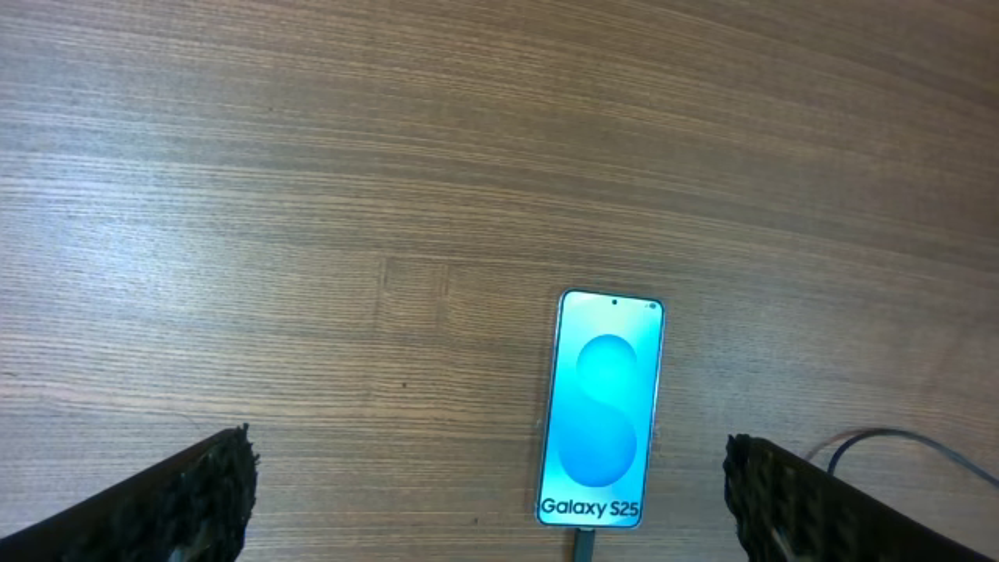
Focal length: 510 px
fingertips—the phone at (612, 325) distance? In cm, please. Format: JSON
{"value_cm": 23.3}
